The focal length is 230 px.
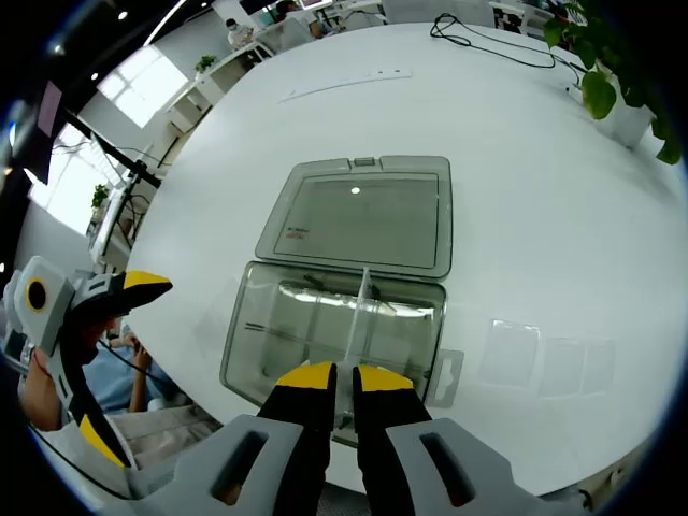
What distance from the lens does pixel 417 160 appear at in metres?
0.18

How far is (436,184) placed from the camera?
17.5 centimetres

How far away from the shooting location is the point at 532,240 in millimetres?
151

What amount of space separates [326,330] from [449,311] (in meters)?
0.10

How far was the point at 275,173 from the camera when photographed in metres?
0.29

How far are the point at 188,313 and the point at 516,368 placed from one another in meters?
0.38

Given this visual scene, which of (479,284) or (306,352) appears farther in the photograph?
(306,352)

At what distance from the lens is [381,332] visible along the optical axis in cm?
17.4

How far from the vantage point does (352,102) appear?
300 mm

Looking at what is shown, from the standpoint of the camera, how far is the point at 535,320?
13.1 centimetres

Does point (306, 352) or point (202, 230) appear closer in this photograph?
point (306, 352)

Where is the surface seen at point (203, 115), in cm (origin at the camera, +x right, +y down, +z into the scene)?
(-278.4, -291.0, 313.9)

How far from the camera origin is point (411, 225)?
0.17 m

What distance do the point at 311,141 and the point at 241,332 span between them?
26.4 cm

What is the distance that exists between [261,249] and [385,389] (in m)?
0.16

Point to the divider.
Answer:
(360, 312)

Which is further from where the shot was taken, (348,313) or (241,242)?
(241,242)

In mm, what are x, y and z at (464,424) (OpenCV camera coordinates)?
(93, 125, 125)
